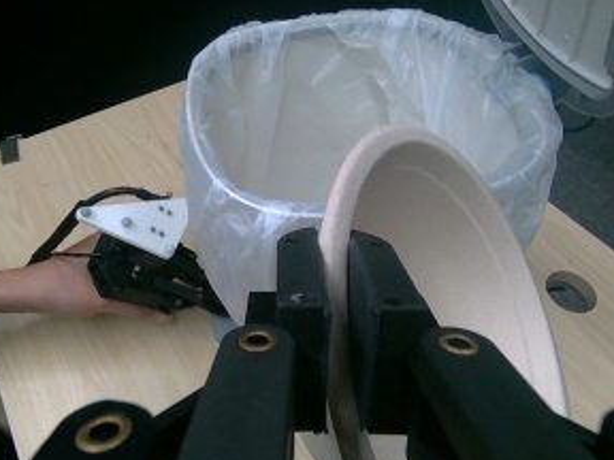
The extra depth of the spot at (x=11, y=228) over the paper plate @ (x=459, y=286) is 29.9cm.
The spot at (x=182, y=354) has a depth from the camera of 42.6cm.
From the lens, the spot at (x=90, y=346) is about 42.6cm away.
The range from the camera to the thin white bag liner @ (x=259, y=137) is 36.4cm.
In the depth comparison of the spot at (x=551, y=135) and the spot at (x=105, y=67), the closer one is the spot at (x=551, y=135).
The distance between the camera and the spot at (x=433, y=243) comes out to 19.9cm.
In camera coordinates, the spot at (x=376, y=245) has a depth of 10.3cm.
